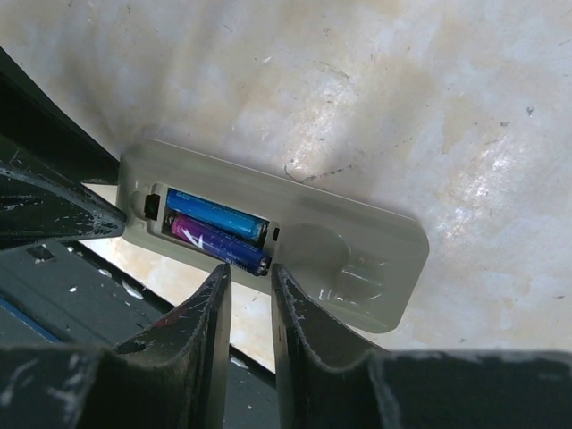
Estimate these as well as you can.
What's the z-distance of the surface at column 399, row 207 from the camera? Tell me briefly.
The distance between the lens and the surface at column 399, row 207 is 15.8 cm.

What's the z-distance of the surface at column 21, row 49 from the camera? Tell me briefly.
The distance between the lens and the surface at column 21, row 49 is 17.9 cm.

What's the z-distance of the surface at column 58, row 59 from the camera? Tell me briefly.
The distance between the lens and the surface at column 58, row 59 is 17.6 cm.

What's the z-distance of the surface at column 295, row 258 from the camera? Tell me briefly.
The distance between the lens and the surface at column 295, row 258 is 15.1 cm.

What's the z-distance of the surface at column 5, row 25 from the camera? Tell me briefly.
The distance between the lens and the surface at column 5, row 25 is 17.8 cm.

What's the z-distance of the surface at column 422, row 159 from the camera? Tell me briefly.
The distance between the lens and the surface at column 422, row 159 is 15.1 cm.

